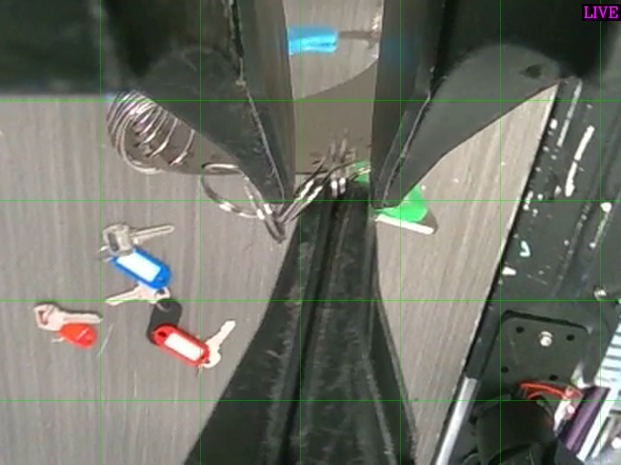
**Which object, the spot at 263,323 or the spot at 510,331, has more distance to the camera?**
The spot at 510,331

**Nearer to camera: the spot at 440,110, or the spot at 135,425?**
The spot at 440,110

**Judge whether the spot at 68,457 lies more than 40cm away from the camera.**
Yes

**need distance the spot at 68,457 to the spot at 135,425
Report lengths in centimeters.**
Around 8.3cm

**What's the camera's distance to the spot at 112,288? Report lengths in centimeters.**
Around 51.3cm

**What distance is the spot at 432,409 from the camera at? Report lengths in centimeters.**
Around 54.7cm

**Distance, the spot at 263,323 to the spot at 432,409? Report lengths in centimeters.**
Around 44.1cm

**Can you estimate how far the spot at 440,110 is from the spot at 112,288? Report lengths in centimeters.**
Around 46.1cm

